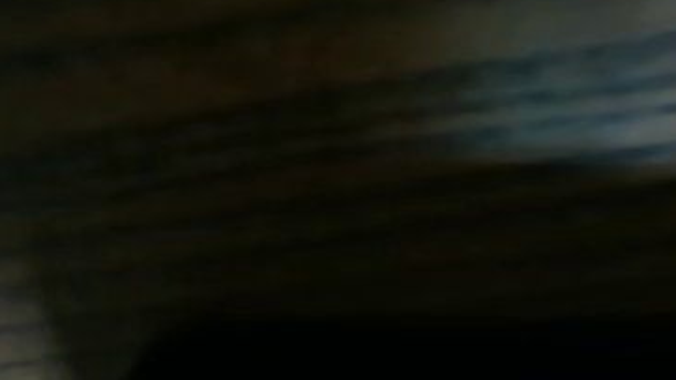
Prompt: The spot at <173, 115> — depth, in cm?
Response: 8.1 cm

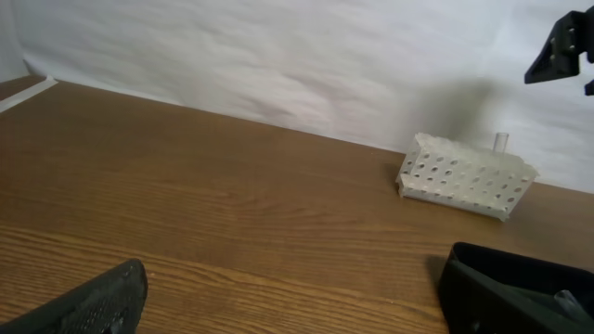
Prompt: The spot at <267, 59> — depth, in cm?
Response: 57.5 cm

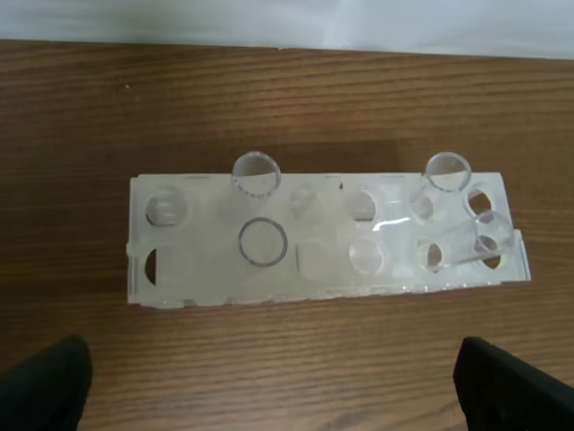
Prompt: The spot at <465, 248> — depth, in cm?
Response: 18.5 cm

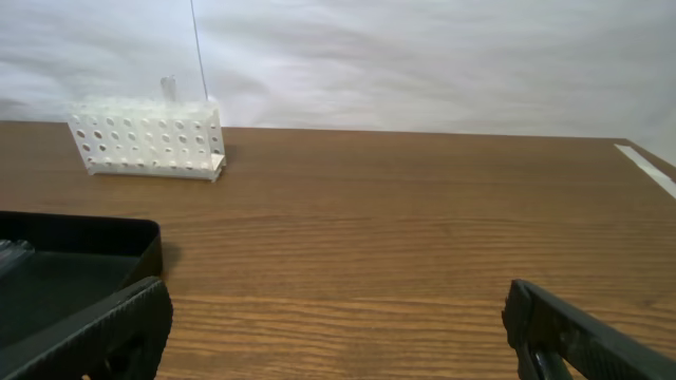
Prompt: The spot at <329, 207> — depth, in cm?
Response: 42.8 cm

